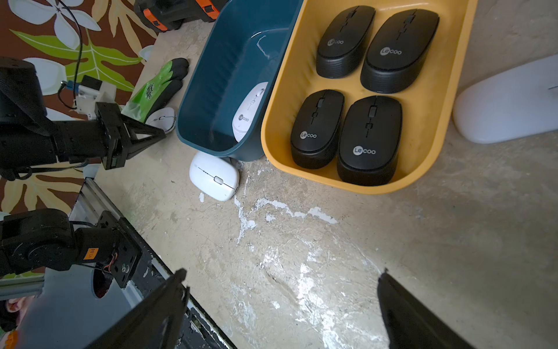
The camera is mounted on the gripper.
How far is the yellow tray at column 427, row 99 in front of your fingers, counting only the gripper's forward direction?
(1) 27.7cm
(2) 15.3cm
(2)

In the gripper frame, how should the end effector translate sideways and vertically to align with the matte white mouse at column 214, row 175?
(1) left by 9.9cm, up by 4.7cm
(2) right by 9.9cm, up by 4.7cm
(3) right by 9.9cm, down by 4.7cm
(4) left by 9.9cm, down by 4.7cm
(4)

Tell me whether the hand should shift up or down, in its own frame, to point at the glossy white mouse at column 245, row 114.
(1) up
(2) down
(1)

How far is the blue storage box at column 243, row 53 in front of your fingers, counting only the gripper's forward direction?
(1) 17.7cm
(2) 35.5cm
(2)

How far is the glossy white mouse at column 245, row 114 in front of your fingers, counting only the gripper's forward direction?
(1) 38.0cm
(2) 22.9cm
(2)

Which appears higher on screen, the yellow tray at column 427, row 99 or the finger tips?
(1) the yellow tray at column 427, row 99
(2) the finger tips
(1)

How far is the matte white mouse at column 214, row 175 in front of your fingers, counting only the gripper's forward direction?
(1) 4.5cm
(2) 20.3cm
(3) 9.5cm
(2)

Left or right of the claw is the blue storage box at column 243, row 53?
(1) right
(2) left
(2)

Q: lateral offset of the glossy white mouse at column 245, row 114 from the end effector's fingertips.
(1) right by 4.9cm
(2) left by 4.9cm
(2)

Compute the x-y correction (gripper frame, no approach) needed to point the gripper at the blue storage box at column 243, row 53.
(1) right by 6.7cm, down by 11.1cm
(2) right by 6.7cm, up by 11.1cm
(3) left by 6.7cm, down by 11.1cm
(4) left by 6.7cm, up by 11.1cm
(4)

